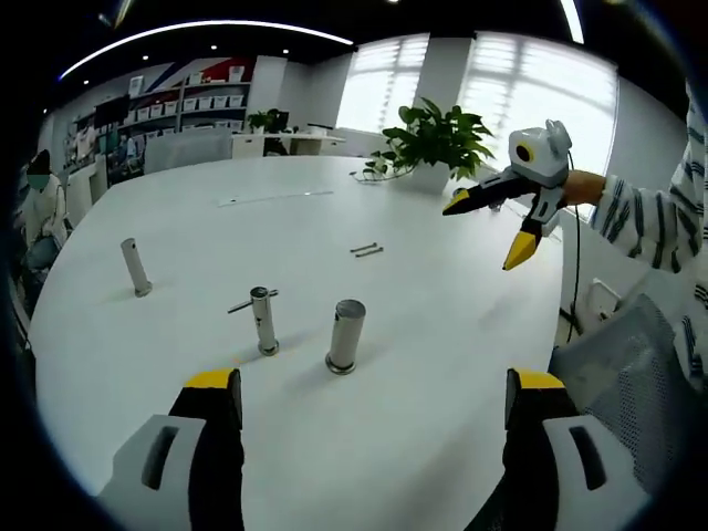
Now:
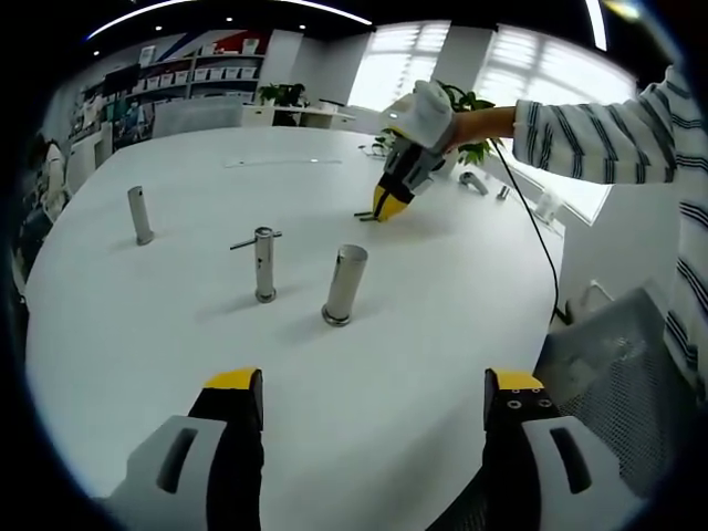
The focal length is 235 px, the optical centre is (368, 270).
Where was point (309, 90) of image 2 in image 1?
[296, 115]
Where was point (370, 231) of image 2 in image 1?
[367, 268]
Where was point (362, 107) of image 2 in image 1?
[350, 129]
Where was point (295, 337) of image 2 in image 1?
[302, 389]
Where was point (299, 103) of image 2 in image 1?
[288, 129]
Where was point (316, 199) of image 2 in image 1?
[311, 237]
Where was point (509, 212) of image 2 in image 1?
[505, 225]
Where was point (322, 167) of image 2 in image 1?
[315, 200]
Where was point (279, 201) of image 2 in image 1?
[274, 243]
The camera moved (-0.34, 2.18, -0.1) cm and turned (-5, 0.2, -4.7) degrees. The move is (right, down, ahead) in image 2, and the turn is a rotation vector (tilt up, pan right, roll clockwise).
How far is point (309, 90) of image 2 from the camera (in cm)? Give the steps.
In image 1: (296, 115)
Lens distortion: too large to triangulate
Depth by eye ≈ 384.5 cm
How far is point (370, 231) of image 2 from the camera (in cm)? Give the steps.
In image 1: (367, 268)
Lens distortion: small
Without the rotation = (367, 268) rotated by (5, -0.2, 4.7) degrees = (367, 247)
Parallax in y = 247 − 231 = 16 px
Pixels from centre = 247 − 270 = -23 px
Depth = (focal length × move down − pixels from centre × move ahead) ÷ parallax = (235 × 2.18 − (-23) × (-0.1)) ÷ 16 = (512.3 − 2.3) ÷ 16 = 510 ÷ 16 = 31.9 cm
